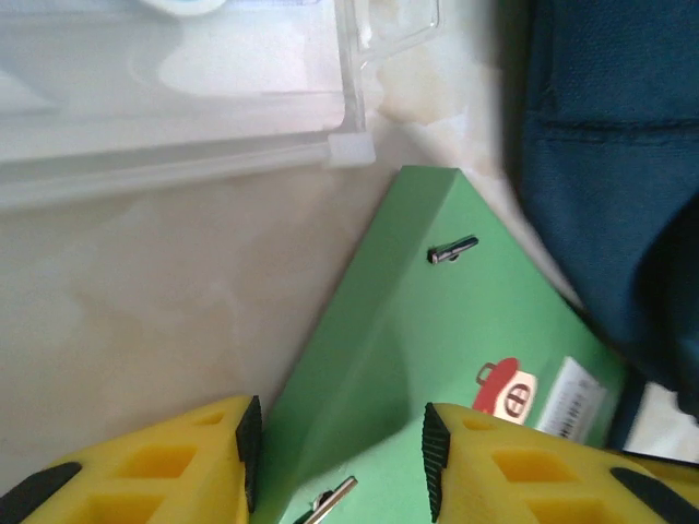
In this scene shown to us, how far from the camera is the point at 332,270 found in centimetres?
10.0

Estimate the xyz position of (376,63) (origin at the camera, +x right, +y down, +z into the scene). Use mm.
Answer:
(8, -45, 96)

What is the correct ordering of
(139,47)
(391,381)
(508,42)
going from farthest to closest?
(508,42), (391,381), (139,47)

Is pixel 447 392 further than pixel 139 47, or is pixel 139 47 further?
pixel 447 392

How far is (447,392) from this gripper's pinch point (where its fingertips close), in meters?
0.026

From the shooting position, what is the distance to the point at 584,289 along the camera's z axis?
0.461ft

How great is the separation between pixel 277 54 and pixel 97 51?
0.031 m

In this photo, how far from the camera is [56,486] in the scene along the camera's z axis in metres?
0.058

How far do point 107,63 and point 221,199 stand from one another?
2.8 cm

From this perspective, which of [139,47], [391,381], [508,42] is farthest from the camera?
[508,42]

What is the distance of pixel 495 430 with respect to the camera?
7.6cm

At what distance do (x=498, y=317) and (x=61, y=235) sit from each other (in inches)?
3.79

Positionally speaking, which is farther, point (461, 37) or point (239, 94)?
point (461, 37)

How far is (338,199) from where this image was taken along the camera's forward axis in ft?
0.319

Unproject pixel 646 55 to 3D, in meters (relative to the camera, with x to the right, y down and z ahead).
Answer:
(0.066, -0.046, 0.093)

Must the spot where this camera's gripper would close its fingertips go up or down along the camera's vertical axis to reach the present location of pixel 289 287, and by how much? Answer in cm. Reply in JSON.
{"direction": "up", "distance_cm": 2.9}

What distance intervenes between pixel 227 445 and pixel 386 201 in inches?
2.42

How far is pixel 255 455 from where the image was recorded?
0.278ft

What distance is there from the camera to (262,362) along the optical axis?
3.74 inches

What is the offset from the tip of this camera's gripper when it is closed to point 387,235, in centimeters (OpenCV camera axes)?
(0.9, -4.1, 0.1)

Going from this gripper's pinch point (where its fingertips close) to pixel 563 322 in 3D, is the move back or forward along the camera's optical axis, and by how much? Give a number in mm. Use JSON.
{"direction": "forward", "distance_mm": 39}

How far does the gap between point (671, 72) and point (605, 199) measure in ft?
0.107

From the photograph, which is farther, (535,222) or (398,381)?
(535,222)

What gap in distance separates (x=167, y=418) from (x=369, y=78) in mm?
84

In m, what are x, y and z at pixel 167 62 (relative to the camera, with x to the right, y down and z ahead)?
(-0.030, -0.034, 0.072)

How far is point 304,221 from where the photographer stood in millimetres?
94

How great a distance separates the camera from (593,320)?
0.503 feet
